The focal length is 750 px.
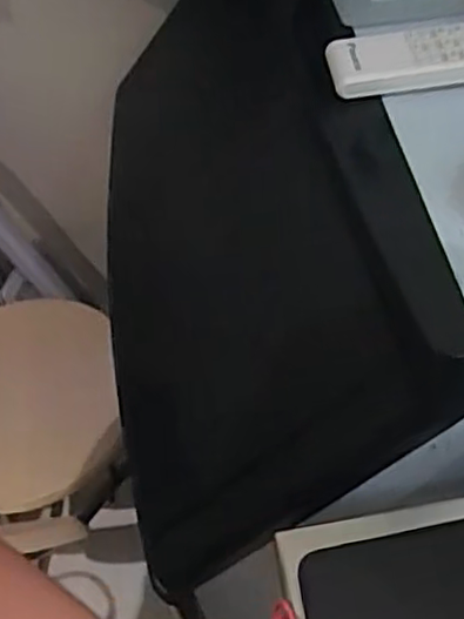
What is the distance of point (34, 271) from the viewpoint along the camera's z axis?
3.603 ft

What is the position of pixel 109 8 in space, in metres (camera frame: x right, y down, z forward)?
(-0.147, -0.366, 0.920)

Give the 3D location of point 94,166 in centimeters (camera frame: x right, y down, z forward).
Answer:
(-21.6, -22.8, 121.1)

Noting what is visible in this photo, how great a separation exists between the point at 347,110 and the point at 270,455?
46.7 cm

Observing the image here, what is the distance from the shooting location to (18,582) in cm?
30.5

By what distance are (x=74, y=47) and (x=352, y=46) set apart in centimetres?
56.5

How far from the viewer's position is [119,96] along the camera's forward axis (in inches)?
42.22

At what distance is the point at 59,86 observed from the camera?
1.05 meters

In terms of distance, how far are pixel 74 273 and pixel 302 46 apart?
58.9 centimetres

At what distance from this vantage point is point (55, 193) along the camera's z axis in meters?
1.26

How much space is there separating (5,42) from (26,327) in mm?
363

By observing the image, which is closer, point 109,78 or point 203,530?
point 203,530

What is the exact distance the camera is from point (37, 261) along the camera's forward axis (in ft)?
3.63

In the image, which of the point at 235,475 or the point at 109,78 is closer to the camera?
the point at 235,475

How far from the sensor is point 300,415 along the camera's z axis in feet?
1.69

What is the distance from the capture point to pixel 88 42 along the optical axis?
976mm

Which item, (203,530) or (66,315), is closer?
(203,530)

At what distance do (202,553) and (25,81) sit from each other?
2.366ft

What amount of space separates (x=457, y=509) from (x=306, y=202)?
1.720ft

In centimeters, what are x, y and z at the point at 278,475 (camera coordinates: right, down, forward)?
(3.3, 11.3, 51.3)

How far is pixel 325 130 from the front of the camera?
32.68 inches
